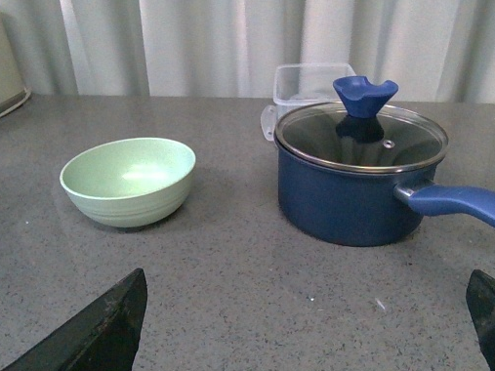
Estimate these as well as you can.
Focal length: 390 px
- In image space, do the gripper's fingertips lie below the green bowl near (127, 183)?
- Yes.
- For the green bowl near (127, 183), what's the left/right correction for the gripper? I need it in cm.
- 17.2 cm left.
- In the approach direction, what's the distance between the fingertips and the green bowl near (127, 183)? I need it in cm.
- 31.9 cm.
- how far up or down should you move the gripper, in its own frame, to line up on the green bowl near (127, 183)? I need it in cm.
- 14.7 cm down.
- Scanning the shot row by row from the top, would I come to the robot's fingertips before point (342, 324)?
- Yes.
